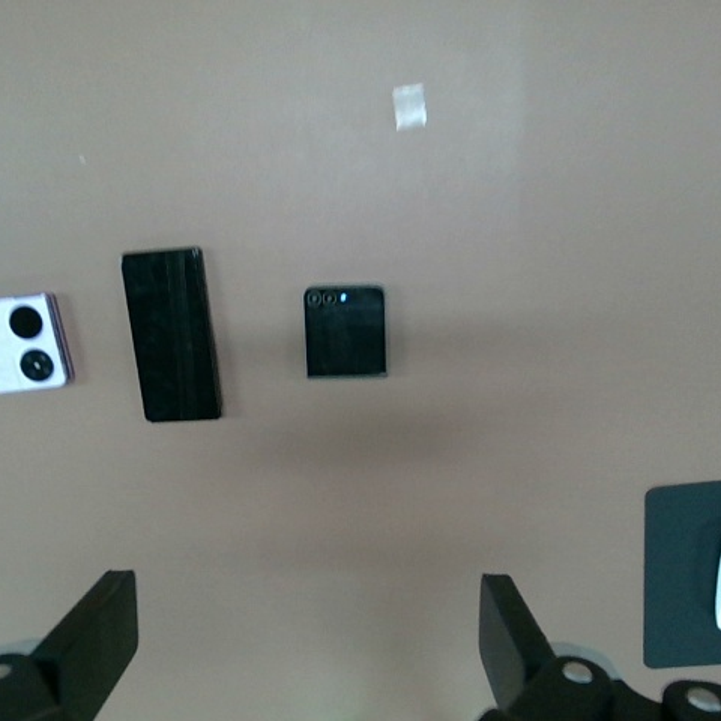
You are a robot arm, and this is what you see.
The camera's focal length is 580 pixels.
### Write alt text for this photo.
Phone-like devices spread out on a beige surface, with black gripper parts at the bottom edge.

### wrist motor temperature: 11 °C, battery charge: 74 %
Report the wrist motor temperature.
11 °C

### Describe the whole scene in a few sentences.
A plain beige surface is seen from above, with a long black phone-like slab and a smaller black device with camera lenses lying near the middle. A pale device with two large dark lenses is cut off at the left edge, and a dark pad with a white object on it is cut off at the right. Black gripper parts reach in from the bottom, and a small whitish patch sits near the top.

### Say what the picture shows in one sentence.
The picture shows a gripper's view of a beige surface with several phone-like objects and a dark pad at the right edge.

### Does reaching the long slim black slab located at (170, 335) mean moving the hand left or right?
left

